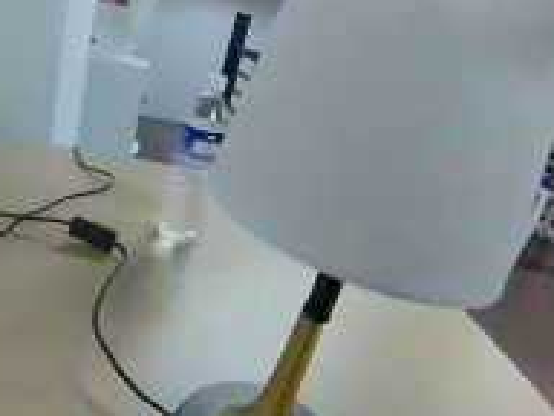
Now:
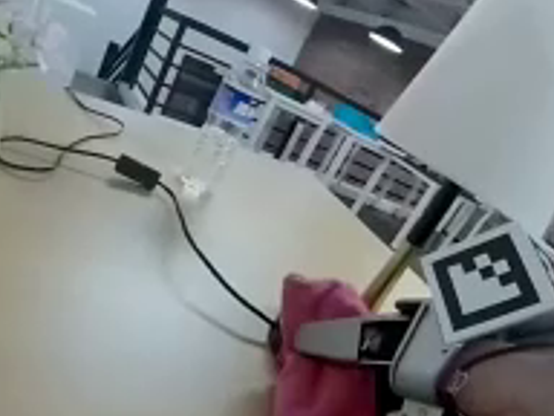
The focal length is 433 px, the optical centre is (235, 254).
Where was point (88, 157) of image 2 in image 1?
[42, 223]
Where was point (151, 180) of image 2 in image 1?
[106, 239]
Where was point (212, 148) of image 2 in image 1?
[185, 195]
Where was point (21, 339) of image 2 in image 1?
out of view
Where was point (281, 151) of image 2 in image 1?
hidden
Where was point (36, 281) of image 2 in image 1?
out of view
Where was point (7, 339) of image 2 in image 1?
out of view
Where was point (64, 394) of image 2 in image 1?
out of view
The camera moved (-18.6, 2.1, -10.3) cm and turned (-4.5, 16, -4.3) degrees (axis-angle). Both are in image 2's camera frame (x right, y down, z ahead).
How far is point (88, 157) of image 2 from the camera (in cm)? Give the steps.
Match in image 1: (42, 223)
Lens distortion: too large to triangulate
Estimated depth ≈ 58.0 cm
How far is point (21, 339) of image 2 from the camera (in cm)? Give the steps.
Match in image 1: out of view, so can't triangulate
Estimated depth ≈ 27.7 cm
